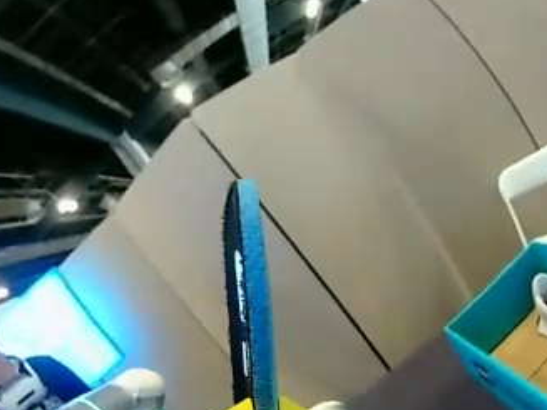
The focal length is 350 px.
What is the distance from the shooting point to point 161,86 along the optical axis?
4.928 meters

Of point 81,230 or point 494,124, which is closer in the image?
point 494,124

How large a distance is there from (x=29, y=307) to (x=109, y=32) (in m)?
3.939

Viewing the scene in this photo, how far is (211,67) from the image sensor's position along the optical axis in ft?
16.537

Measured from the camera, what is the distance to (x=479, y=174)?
163.8 centimetres

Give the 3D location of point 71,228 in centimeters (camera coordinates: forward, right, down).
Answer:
(520.6, -337.5, 26.7)

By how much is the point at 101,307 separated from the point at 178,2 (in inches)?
168.77

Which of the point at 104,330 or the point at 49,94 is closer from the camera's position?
the point at 104,330

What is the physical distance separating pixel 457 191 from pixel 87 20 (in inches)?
169.57

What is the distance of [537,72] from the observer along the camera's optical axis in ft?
4.605

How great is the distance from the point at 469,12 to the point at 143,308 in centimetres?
248.7

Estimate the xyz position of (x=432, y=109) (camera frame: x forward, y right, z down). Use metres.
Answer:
(1.647, 0.806, -0.519)

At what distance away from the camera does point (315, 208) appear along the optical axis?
165.8 centimetres

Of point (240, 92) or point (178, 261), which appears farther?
point (178, 261)

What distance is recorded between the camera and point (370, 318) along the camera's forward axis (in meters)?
1.638

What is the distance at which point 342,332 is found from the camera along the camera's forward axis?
1.628 metres

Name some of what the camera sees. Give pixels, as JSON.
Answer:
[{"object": "insole", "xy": [251, 293]}]

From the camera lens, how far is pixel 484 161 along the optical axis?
1.621 metres
